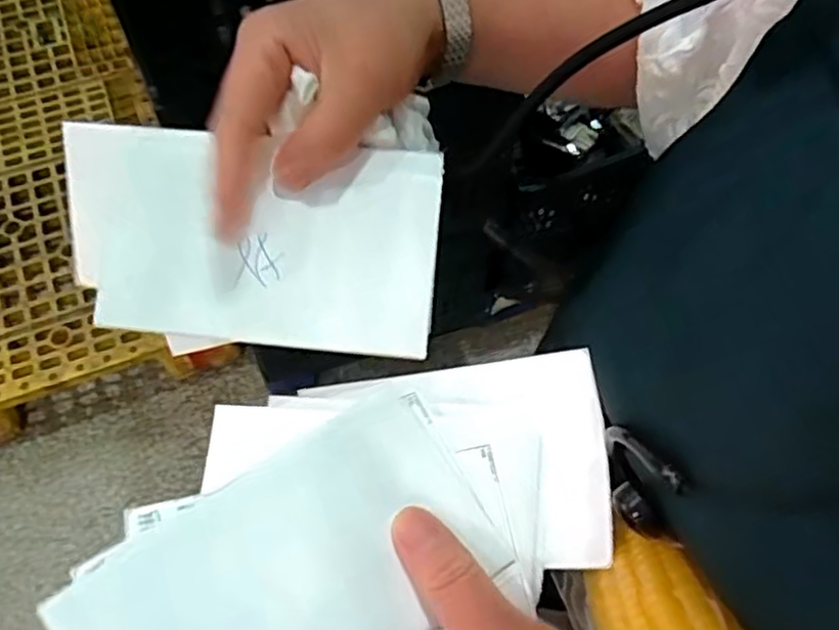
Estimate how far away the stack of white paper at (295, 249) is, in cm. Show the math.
Edges: (69, 230), (435, 259)
Physical size ~ 14.9 cm
Apparent size = sqrt((435 - 69)**2 + (259 - 230)**2) = 367 px
Focal length ~ 710 px
Distance = focal length * physical size / apparent size = 710 * 14.9 / 367 = 28.8 cm
